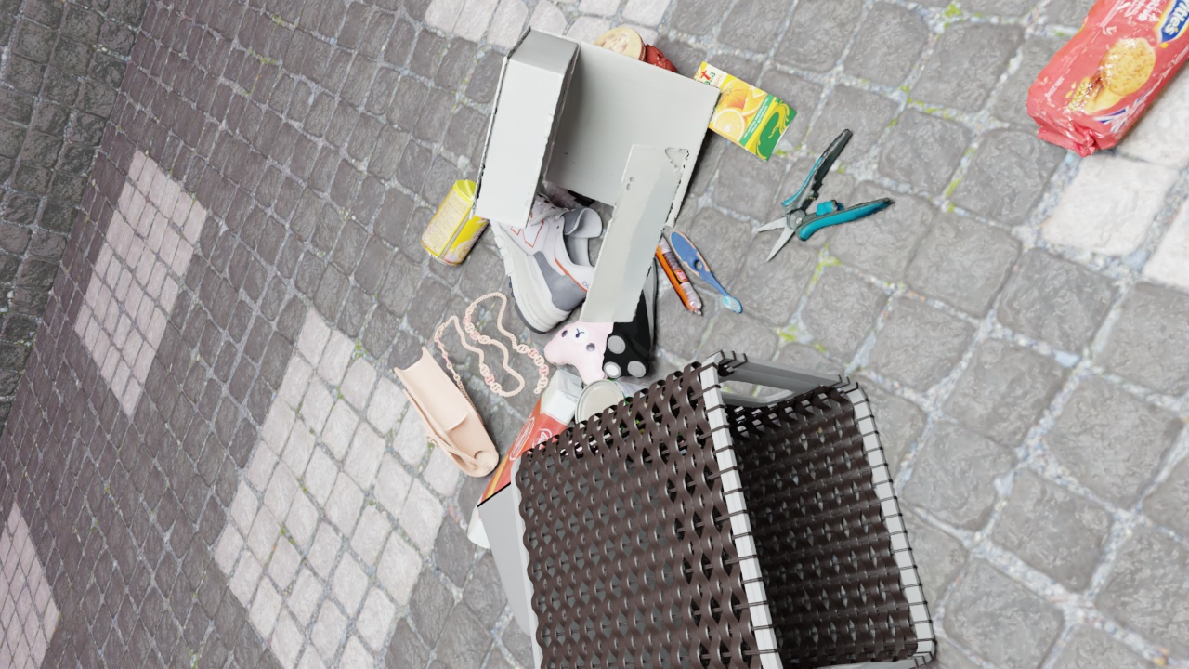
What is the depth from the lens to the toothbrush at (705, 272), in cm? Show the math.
Opposite edges: (671, 232), (736, 313)
True span across the line of sight ≈ 11.2 cm
Apparent span = √((736 - 671)² + (313 - 232)²) = 104 px
Focal length ≈ 850 px
Distance from the camera = focal length · true span / apparent span = 850 · 11.2 / 104 = 91.5 cm
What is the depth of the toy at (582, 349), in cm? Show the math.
Opposite edges: (543, 349), (606, 349)
True span across the line of sight ≈ 7.3 cm
Apparent span = 606 - 543 = 63 px
Distance from the camera = focal length · true span / apparent span = 850 · 7.3 / 63 = 98.5 cm
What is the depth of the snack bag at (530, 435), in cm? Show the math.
Opposite edges: (577, 375), (475, 544)
True span across the line of sight ≈ 23.5 cm
Apparent span = √((577 - 475)² + (544 - 375)²) = 197 px
Distance from the camera = focal length · true span / apparent span = 850 · 23.5 / 197 = 101.4 cm
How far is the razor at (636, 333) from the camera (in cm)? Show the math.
Opposite edges: (652, 258), (643, 377)
True span across the line of sight ≈ 13.4 cm
Apparent span = √((652 - 643)² + (377 - 258)²) = 119 px
Distance from the camera = focal length · true span / apparent span = 850 · 13.4 / 119 = 95.7 cm
